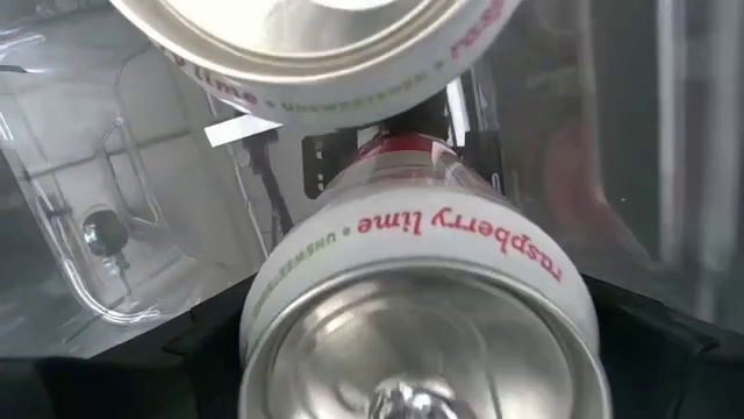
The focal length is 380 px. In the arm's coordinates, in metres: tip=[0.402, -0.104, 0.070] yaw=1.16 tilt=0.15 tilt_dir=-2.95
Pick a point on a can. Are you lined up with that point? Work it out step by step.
Can: at (420, 309)
Going straight down, the gripper lands at: (408, 216)
Gap right in the picture ~ 0.001 m
Gap up in the picture ~ 0.015 m (as if seen from straight overhead; perspective puts the point's pixel below the landing spot)
Picture right, in the arm's axes = (cos(yaw), sin(yaw)) = (cos(1.16), sin(1.16)) = (0.399, 0.917)
Picture up, in the arm's axes = (-sin(yaw), cos(yaw)) = (-0.917, 0.399)
Move = gap right * picture right + gap up * picture up = 0.001 * (0.399, 0.917) + 0.015 * (-0.917, 0.399) = (-0.013, 0.007) m
New position = tip + move = (0.402, -0.104) + (-0.013, 0.007) = (0.389, -0.097) m
Length of the move = sqrt((-0.013)**2 + 0.007**2) = 0.015 m
Lined up (within 0.02 m)? 0.015 < 0.02, so yes
